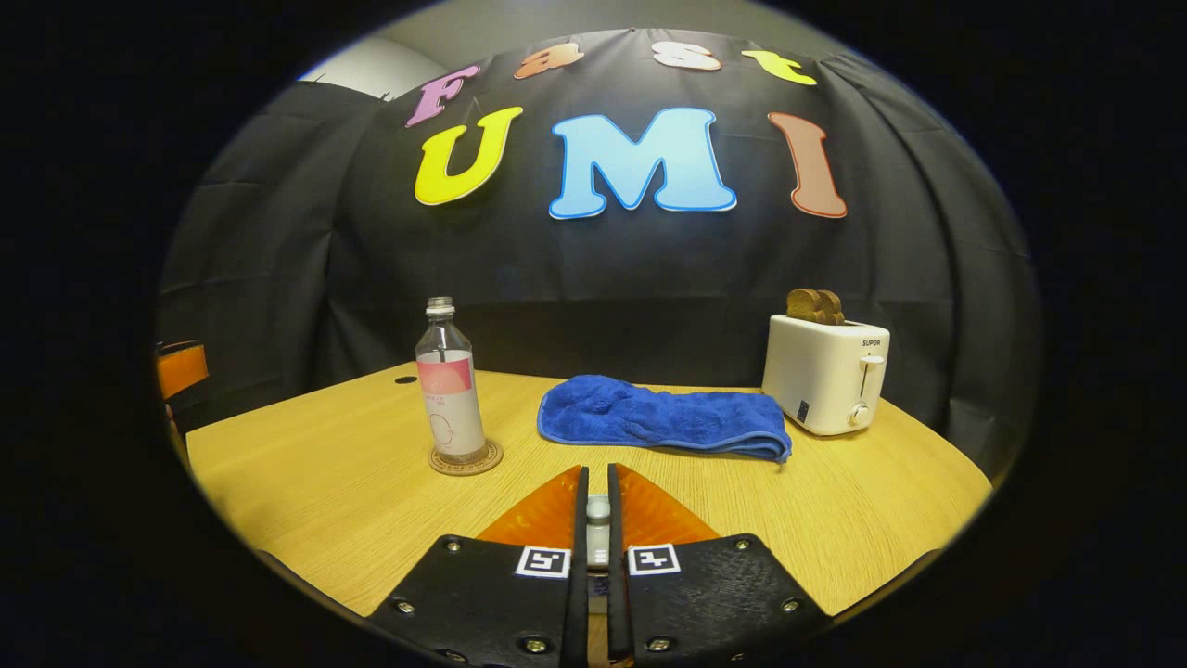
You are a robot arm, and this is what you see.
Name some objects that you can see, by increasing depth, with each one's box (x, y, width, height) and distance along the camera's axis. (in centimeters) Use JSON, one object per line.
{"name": "clear plastic bottle", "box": [415, 297, 72, 167], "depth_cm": 25.8}
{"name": "white toaster", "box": [762, 315, 127, 120], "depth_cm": 27.3}
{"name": "round woven coaster", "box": [428, 439, 75, 37], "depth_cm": 30.1}
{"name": "blue towel", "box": [538, 375, 253, 88], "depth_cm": 39.3}
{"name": "blue letter M", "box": [549, 108, 187, 111], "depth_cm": 43.7}
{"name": "yellow letter U", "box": [415, 107, 108, 98], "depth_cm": 56.1}

